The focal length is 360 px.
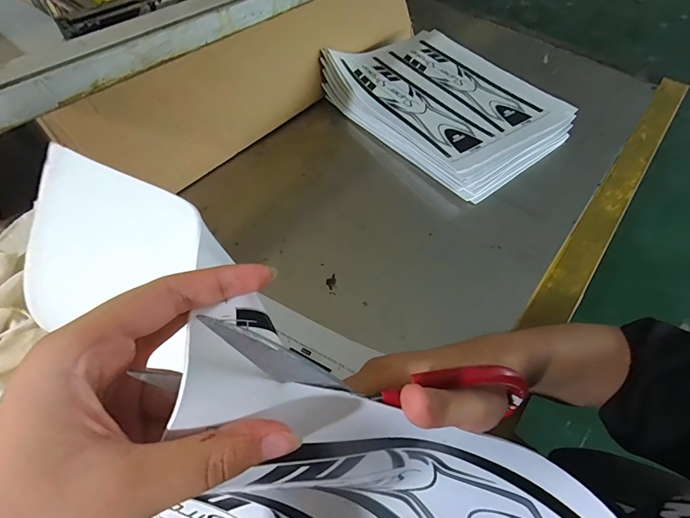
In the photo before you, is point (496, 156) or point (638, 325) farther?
point (496, 156)

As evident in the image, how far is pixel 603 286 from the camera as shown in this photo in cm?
176.0

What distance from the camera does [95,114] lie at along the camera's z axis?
0.39 meters

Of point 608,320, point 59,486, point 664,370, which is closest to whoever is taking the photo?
point 59,486

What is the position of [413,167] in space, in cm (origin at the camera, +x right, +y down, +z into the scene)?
(10.0, -13.3, 52.2)

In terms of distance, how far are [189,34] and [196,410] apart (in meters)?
0.34

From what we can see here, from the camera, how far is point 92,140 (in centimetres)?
39.0

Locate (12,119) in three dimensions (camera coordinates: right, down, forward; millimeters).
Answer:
(-240, -101, 259)

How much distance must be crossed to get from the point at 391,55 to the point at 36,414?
685 millimetres

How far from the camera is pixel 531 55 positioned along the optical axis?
0.72 m

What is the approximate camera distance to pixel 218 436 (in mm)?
122

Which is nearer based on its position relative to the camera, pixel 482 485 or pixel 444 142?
pixel 482 485

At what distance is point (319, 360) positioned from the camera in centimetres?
34.6

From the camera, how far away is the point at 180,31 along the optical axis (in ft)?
1.04

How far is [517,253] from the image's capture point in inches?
16.57

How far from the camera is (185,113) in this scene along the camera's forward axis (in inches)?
17.75

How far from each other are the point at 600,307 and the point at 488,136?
5.430ft

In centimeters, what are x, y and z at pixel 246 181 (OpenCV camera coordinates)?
(-13.2, -10.3, 48.0)

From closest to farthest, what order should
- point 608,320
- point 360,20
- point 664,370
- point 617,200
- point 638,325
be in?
point 664,370 → point 638,325 → point 617,200 → point 360,20 → point 608,320

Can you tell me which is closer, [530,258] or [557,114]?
[530,258]

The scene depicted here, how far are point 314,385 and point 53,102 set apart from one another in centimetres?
29.6

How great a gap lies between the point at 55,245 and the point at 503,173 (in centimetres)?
49.6

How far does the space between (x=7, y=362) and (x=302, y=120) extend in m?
0.47
